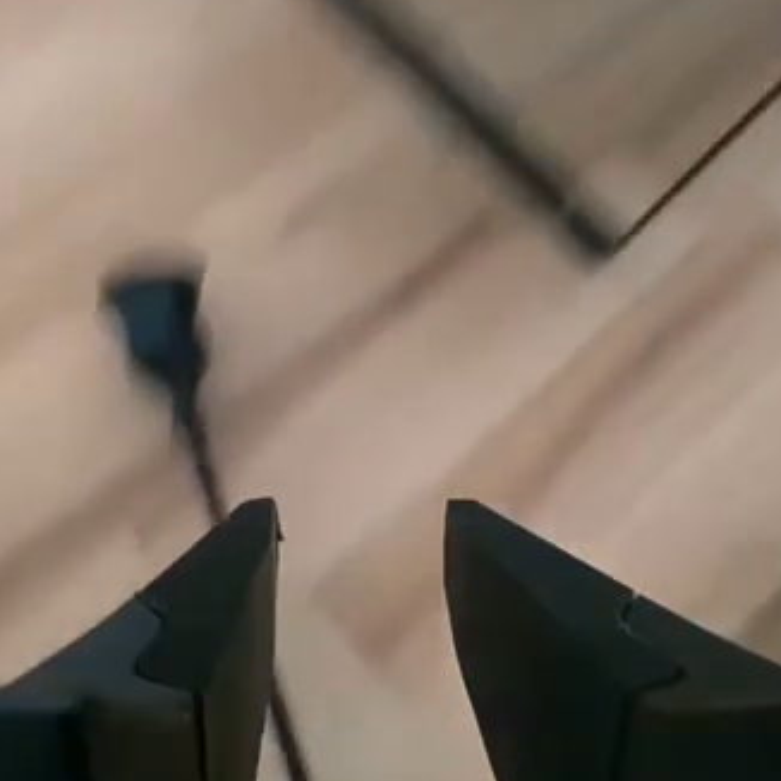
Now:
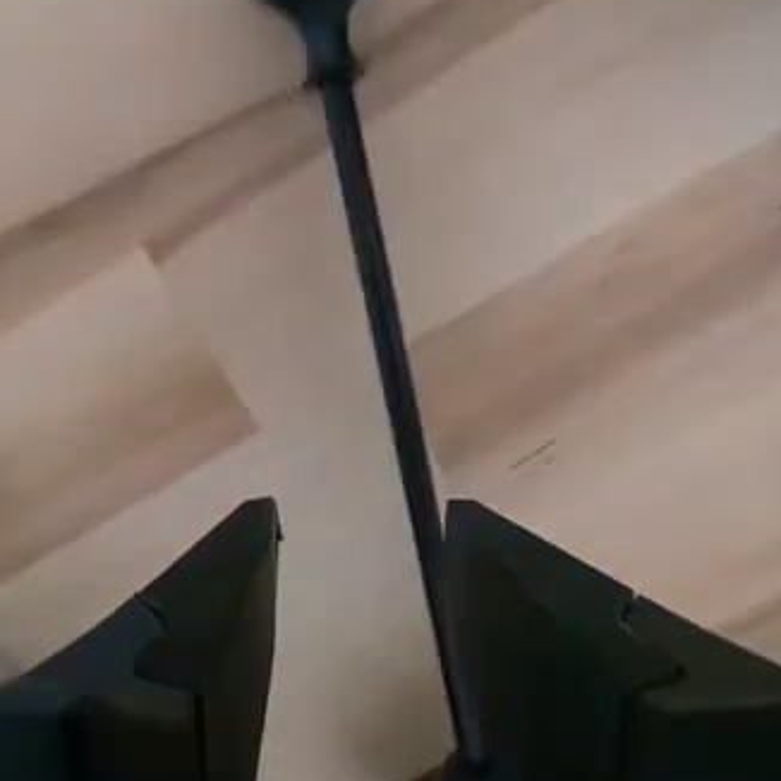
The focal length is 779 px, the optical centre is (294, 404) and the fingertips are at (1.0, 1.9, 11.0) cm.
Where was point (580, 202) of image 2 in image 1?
[403, 462]
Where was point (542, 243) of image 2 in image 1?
[388, 490]
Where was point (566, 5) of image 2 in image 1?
[356, 371]
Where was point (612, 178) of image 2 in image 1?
[425, 445]
